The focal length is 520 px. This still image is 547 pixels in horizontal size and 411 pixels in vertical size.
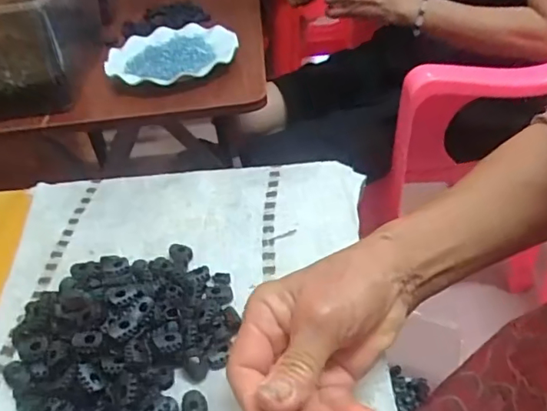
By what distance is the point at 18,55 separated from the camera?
0.861 meters

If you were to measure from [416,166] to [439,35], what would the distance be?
197mm

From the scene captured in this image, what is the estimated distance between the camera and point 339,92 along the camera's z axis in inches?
32.95

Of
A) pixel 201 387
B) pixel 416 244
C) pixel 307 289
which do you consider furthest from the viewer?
pixel 201 387

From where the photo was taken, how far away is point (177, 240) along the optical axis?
48.9 centimetres

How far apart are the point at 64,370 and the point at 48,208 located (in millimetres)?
235

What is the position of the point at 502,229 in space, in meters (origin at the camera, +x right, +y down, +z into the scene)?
(0.151, 0.016, 0.350)

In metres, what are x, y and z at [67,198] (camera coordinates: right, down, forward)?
(-0.221, -0.008, 0.556)

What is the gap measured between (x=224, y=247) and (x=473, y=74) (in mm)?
453

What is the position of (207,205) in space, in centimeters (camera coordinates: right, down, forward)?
(-6.7, 0.0, 53.0)

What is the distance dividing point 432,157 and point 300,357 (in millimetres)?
624

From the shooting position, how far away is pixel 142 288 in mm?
395

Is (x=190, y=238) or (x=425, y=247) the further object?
(x=190, y=238)

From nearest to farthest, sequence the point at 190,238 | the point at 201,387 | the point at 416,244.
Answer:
the point at 416,244
the point at 201,387
the point at 190,238

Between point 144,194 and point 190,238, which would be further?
point 144,194

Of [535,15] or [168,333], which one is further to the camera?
[535,15]

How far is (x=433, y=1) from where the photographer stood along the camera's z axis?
0.764 m

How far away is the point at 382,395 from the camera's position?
0.355 metres

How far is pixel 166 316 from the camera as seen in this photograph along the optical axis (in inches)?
15.48

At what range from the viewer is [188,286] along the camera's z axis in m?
0.430

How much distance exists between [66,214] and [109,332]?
21.3 cm

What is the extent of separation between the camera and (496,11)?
757 millimetres

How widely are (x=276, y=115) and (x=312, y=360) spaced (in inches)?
24.82
